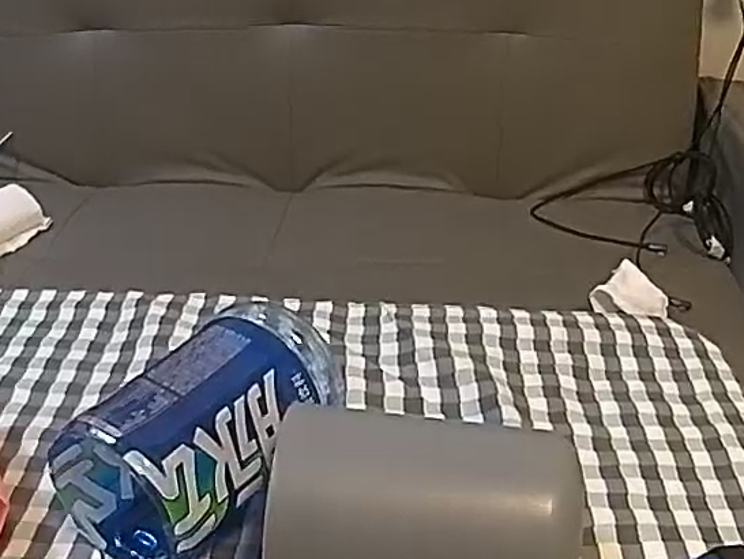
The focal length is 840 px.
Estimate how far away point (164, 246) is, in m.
1.007
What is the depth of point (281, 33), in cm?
112.3
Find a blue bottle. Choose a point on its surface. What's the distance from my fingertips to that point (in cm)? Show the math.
Where the fingertips would meet: pixel (341, 534), depth ≈ 12.9 cm
Blue bottle: pixel (157, 465), depth ≈ 27.0 cm
Ahead = object depth − fingertip depth = 27.0 − 12.9 = 14.1 cm
Right of the fingertips ≈ -6.0 cm
Down from the fingertips ≈ 1.7 cm
Total distance = √(ahead² + right² + down²) = √(14.1² + (-6.0)² + 1.7²) = 15.4 cm
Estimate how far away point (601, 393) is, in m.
0.412
